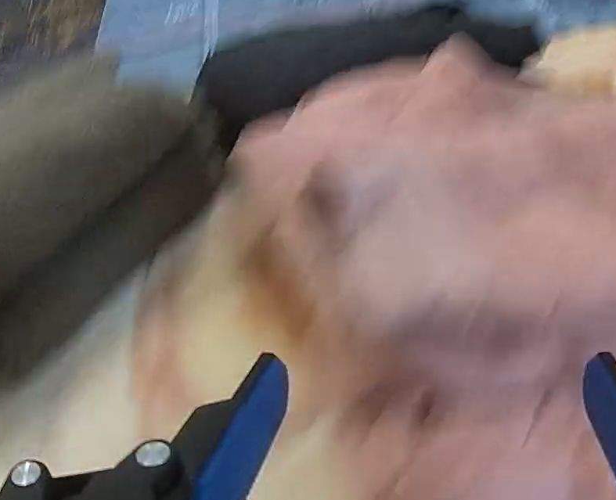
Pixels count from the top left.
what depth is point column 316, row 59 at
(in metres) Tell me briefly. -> The distance between the lens and point column 316, row 59 is 0.308m.
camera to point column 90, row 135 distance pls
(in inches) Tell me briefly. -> The camera sees point column 90, row 135 at a depth of 10.3in.
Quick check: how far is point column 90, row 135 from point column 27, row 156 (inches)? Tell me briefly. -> The straight-line distance between point column 90, row 135 and point column 27, row 156 is 1.8in.
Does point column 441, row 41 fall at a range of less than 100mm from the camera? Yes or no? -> no
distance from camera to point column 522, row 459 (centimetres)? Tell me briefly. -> Point column 522, row 459 has a depth from the camera of 12.5cm.
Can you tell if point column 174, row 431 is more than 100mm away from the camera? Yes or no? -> yes
